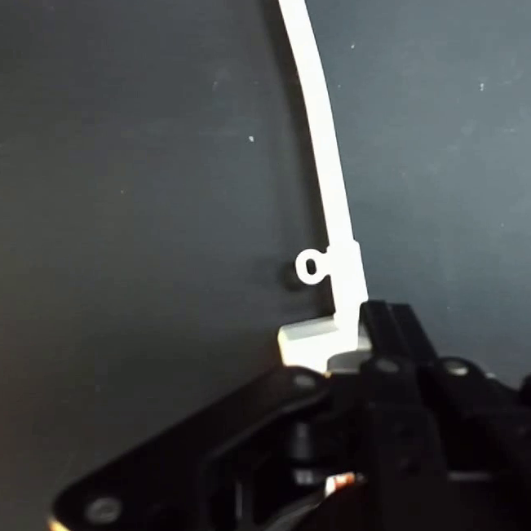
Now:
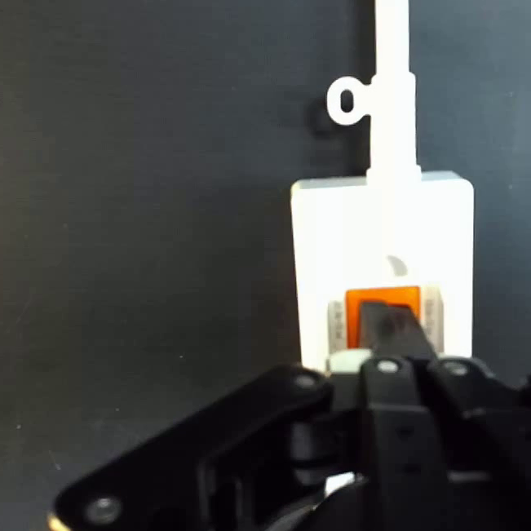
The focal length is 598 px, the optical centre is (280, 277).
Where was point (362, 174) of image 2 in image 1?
[330, 316]
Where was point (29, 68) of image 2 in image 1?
[53, 266]
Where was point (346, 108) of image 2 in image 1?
[311, 271]
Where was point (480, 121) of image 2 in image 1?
[414, 262]
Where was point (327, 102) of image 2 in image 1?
[296, 269]
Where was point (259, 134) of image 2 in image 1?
[245, 293]
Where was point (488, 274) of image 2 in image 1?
hidden
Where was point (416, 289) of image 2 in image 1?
hidden
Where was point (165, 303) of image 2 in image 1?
hidden
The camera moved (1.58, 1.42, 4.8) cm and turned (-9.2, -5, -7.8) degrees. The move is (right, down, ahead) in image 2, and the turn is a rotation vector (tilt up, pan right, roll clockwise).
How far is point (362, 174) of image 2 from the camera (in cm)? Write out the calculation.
Match in image 1: (330, 316)
Lens distortion: small
With the camera's turn undone = (330, 316) rotated by (9.2, 5, 7.8) degrees = (384, 230)
Disparity in y = 230 − 174 = 56 px
Pixels from centre = 230 − 277 = -47 px
Depth = (focal length × move down − pixels from centre × move ahead) / disparity = (598 × 1.42 − (-47) × 4.8) / 56 = (849.16 − (-225.6)) / 56 = 1074.76 / 56 = 19.2 cm
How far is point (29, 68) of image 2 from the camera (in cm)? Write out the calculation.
Match in image 1: (53, 266)
Lens distortion: small
With the camera's turn undone = (53, 266) rotated by (9.2, 5, 7.8) degrees = (117, 144)
Disparity in x = 117 − 29 = 88 px
Pixels from centre = 117 − 280 = -163 px
Depth = (focal length × move right − pixels from centre × move ahead) / disparity = (598 × 1.58 − (-163) × 4.8) / 88 = (944.84 − (-782.4)) / 88 = 1727.24 / 88 = 19.6 cm
